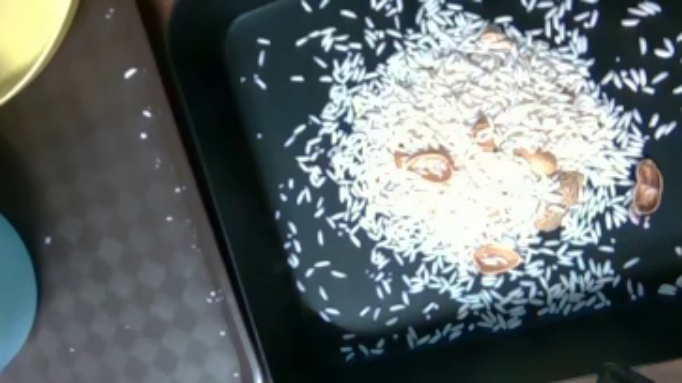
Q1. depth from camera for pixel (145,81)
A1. That's 11.0 in.

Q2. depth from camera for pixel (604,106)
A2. That's 9.9 in.

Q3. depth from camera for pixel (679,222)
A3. That's 10.0 in.

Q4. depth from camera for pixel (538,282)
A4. That's 10.4 in.

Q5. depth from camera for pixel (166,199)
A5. That's 11.2 in.

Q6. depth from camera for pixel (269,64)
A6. That's 10.7 in.

